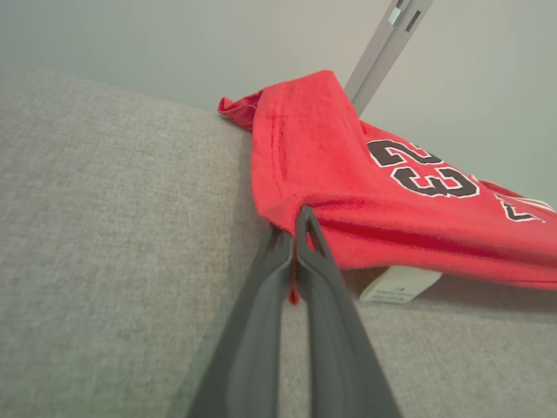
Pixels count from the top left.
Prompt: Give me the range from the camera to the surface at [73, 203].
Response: 4.3 inches from the camera.

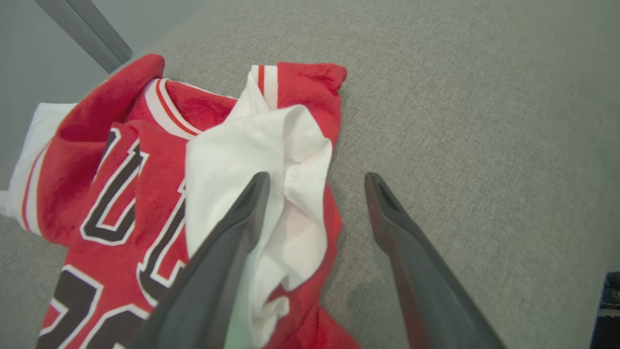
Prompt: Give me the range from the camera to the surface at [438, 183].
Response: 5.9 inches from the camera.

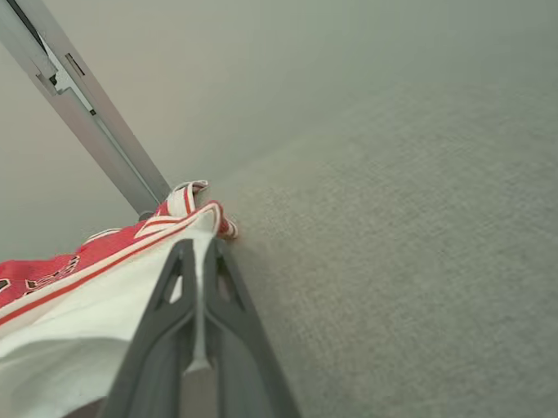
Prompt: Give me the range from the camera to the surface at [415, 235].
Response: 8.8 inches from the camera.

